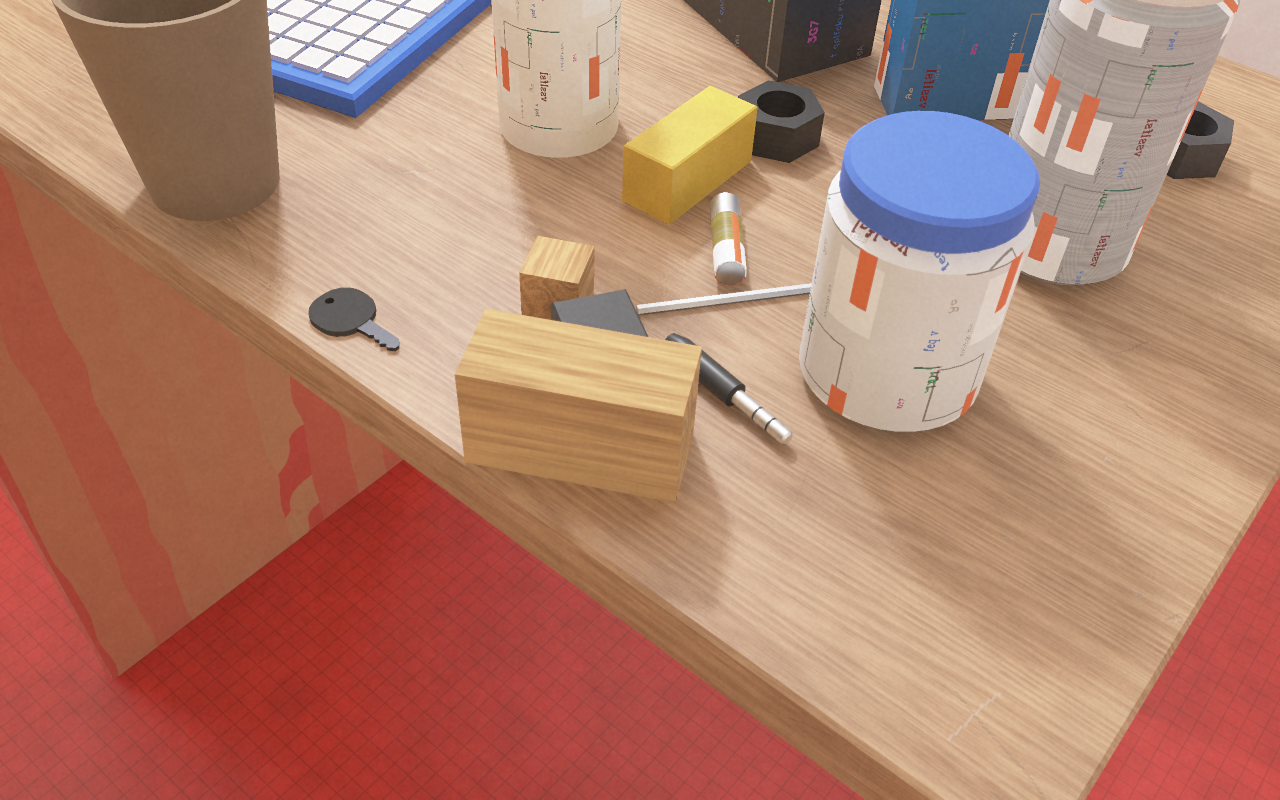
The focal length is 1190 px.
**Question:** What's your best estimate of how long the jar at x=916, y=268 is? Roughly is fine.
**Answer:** ~5 in

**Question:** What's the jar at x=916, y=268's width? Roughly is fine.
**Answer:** ~3 in

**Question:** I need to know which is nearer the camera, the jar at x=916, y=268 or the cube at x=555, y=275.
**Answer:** The jar

